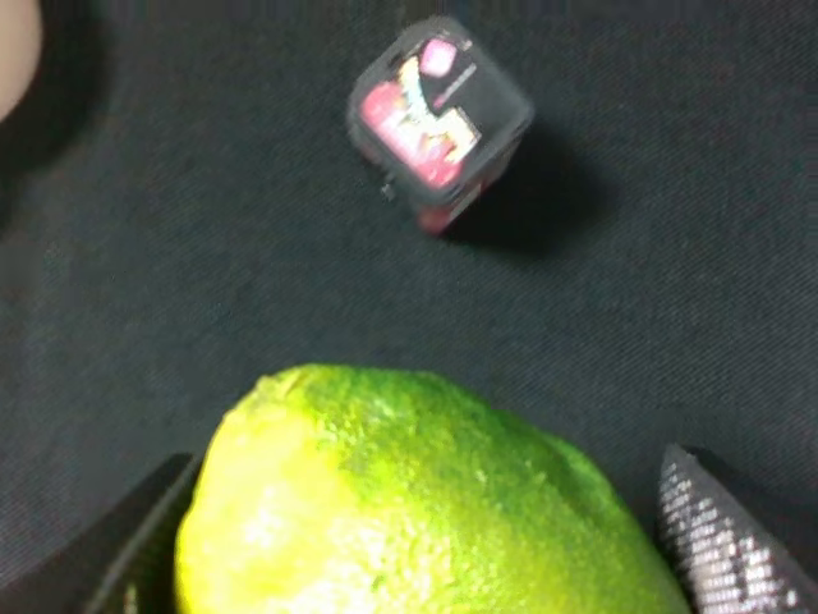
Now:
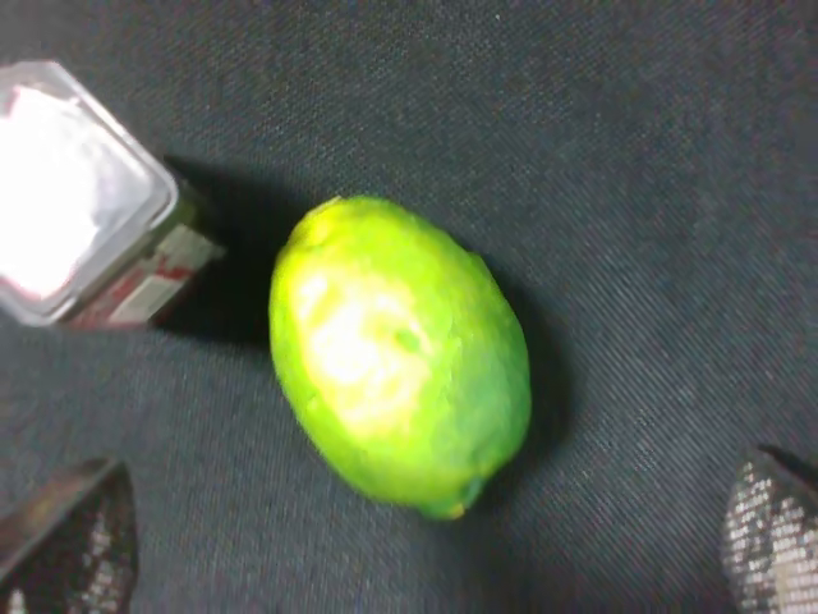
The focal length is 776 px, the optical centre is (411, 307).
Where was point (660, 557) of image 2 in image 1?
out of view
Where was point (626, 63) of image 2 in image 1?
out of view
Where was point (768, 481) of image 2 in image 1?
on the gripper
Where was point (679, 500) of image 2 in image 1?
out of view
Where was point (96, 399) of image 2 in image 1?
[393, 290]
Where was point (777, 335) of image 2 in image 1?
out of view
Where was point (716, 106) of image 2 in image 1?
out of view
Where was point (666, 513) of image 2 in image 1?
out of view
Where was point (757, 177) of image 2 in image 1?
out of view
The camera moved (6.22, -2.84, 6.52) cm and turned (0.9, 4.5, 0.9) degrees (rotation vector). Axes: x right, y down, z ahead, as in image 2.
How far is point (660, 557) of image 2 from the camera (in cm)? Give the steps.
Same point in image 1: out of view, so can't triangulate
Depth by eye ≈ 24.4 cm
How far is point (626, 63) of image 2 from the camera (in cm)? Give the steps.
Same point in image 1: out of view, so can't triangulate
Depth by eye ≈ 24.4 cm
